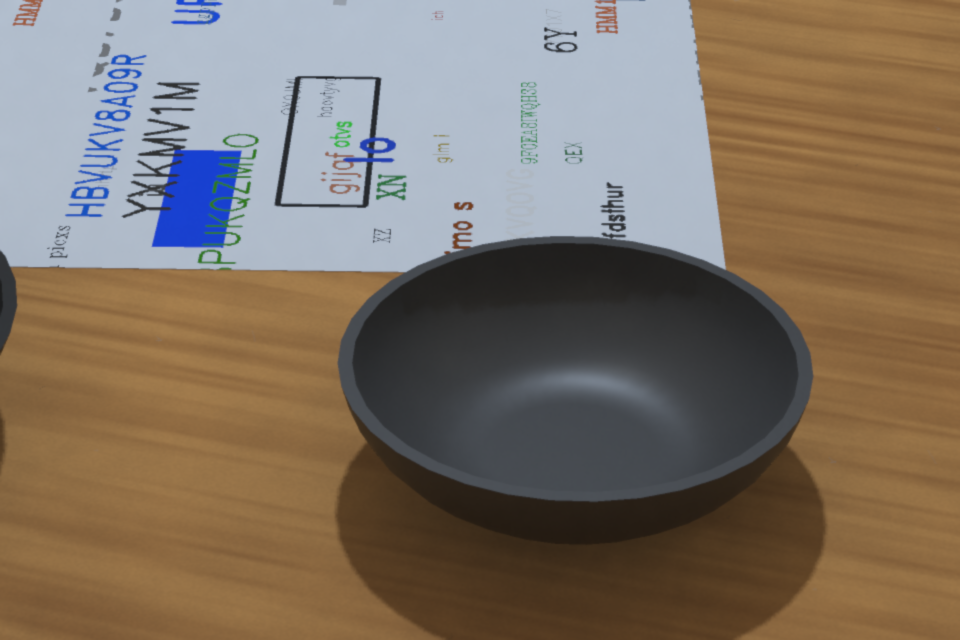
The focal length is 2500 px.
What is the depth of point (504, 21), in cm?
70.6
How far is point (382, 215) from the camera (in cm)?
61.5
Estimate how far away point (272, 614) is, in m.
0.487
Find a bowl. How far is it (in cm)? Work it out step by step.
Position in the image: (574, 385)
Edges: (343, 390), (810, 390)
Span in the image = 810 − 343 = 467 px
Actual span ≈ 9.4 cm
Depth = focal length × actual span ÷ span in the image = 2500 × 9.4 ÷ 467 = 50.3 cm
